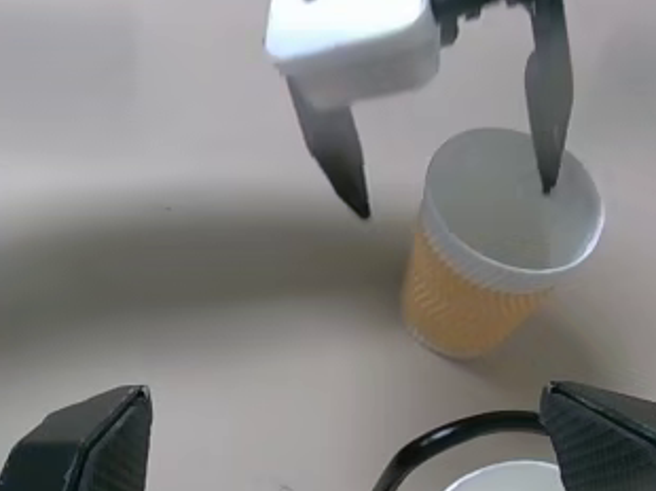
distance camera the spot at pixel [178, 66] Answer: 46.3 centimeters
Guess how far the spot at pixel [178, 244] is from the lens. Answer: 39.5 centimeters
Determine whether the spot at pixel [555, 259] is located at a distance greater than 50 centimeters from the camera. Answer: No
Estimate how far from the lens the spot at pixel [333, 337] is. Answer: 37.8 centimeters
